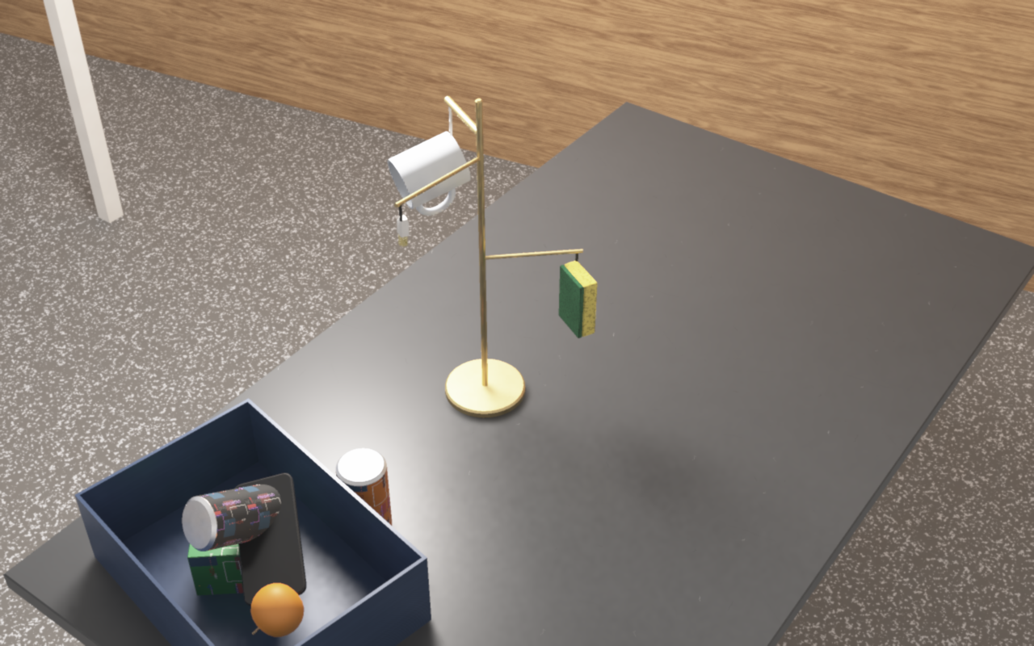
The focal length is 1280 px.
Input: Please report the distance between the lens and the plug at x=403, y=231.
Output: The camera is 1.56 m from the plug at x=403, y=231.
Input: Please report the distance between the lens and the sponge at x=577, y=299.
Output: The camera is 1.74 m from the sponge at x=577, y=299.
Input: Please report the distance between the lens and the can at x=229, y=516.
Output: The camera is 1.52 m from the can at x=229, y=516.
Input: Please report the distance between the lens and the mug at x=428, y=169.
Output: The camera is 1.72 m from the mug at x=428, y=169.
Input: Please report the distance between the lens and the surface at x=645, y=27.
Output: The camera is 3.52 m from the surface at x=645, y=27.
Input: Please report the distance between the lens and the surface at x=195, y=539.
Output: The camera is 1.52 m from the surface at x=195, y=539.
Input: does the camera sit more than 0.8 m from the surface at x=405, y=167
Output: Yes.
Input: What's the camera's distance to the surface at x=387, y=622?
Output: Approximately 1.54 m.
